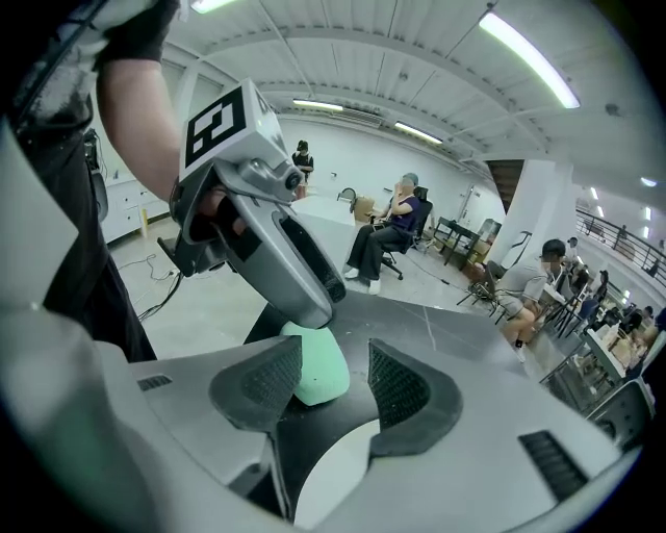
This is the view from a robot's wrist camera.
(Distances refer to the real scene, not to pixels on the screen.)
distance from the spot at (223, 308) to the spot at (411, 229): 1.91m
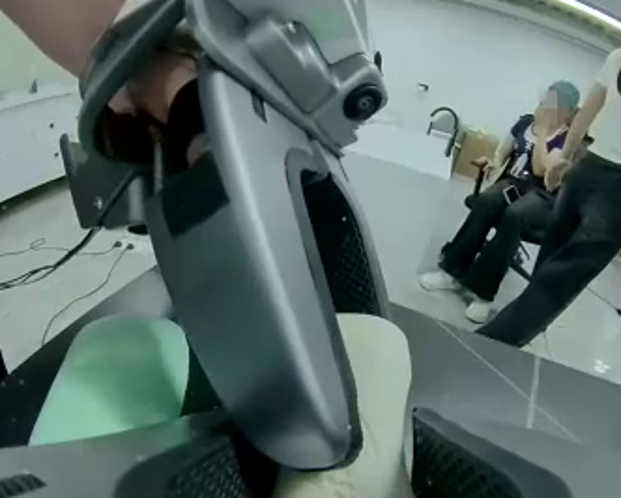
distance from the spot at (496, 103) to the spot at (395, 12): 2.20m
